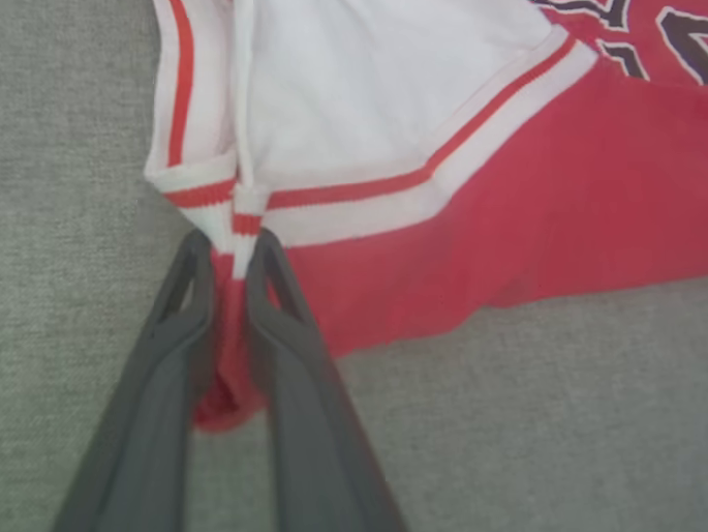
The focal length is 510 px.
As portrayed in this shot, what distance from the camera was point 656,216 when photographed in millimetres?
180

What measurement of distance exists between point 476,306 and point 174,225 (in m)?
0.089

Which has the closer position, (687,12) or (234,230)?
(234,230)

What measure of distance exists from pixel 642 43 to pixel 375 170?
0.511ft

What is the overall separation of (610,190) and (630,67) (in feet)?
0.225

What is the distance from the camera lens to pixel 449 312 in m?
0.151

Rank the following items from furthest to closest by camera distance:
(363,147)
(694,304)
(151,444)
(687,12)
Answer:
(687,12)
(694,304)
(363,147)
(151,444)

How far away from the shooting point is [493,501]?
15.0 cm

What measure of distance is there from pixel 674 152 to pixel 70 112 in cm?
19.8

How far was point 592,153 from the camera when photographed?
0.172m

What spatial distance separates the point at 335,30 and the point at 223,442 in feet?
0.364

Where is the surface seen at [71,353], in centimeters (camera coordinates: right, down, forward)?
(-6.8, 2.2, 11.5)

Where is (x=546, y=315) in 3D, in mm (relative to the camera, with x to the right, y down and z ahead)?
(57, 14, 169)

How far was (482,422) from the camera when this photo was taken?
15.3 cm

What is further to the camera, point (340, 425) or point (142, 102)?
point (142, 102)

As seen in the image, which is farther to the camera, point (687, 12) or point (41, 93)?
point (687, 12)

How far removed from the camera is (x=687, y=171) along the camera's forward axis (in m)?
0.190

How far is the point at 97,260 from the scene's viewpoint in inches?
4.82

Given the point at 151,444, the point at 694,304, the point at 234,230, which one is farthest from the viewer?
the point at 694,304

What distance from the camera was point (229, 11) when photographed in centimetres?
13.5

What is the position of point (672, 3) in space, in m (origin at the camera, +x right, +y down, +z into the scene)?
(0.139, -0.115, 0.235)

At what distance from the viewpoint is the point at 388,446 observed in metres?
0.143

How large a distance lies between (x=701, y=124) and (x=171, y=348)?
213mm
